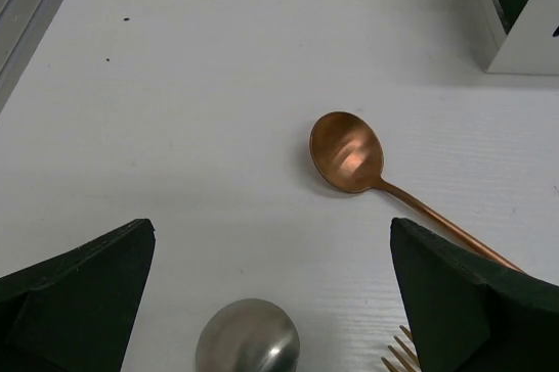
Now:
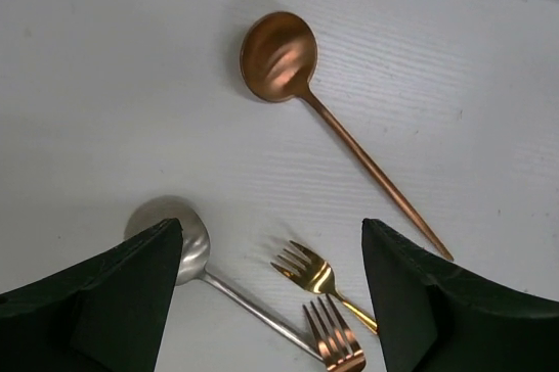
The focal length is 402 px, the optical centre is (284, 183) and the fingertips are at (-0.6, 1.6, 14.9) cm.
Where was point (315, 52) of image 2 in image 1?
[379, 144]
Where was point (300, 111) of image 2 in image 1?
[379, 202]
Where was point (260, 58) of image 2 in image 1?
[327, 146]
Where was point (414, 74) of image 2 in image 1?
[482, 161]
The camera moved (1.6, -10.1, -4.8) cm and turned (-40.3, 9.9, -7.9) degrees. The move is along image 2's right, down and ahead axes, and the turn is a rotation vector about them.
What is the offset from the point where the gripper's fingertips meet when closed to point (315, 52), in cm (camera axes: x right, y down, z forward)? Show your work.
Match in image 1: (379, 144)
Lens distortion: small
Corrected for the turn = (379, 144) rotated by (40.3, -9.9, 7.9) degrees = (359, -205)
Disparity in y = -205 − 52 = -257 px
Pixels from centre = -205 − 183 = -388 px
Depth = (focal length × move down − pixels from centre × move ahead) ÷ disparity = (402 × (-10.1) − (-388) × (-4.8)) ÷ (-257) = (-4060.2 − 1862.4) ÷ (-257) = -5922.6 ÷ (-257) = 23.0 cm
Right of the camera = (x − centre x) × depth ÷ focal length = (315 − 284) × 23.0 ÷ 402 = 1.8 cm
Down from the camera = (y − centre y) × depth ÷ focal length = (52 − 183) × 23.0 ÷ 402 = -7.5 cm
From the fingertips = (right, down, depth) − fingertips = (1.8, -7.5, 23.0) − (-0.6, 1.6, 14.9) = (2.4, -9.1, 8.1) cm
Is that point where the fingertips would close? no
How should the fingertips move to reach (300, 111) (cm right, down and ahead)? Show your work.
Match in image 1: (379, 202)
Lens distortion: small
Corrected for the turn = (379, 202) rotated by (40.3, -9.9, 7.9) degrees = (338, -109)
Disparity in y = -109 − 111 = -220 px
Pixels from centre = -109 − 183 = -292 px
Depth = (focal length × move down − pixels from centre × move ahead) ÷ disparity = (402 × (-10.1) − (-292) × (-4.8)) ÷ (-220) = (-4060.2 − 1401.6) ÷ (-220) = -5461.8 ÷ (-220) = 24.8 cm
Right of the camera = (x − centre x) × depth ÷ focal length = (300 − 284) × 24.8 ÷ 402 = 1.0 cm
Down from the camera = (y − centre y) × depth ÷ focal length = (111 − 183) × 24.8 ÷ 402 = -4.4 cm
From the fingertips = (right, down, depth) − fingertips = (1.0, -4.4, 24.8) − (-0.6, 1.6, 14.9) = (1.6, -6.0, 9.9) cm
Is that point where the fingertips would close? no
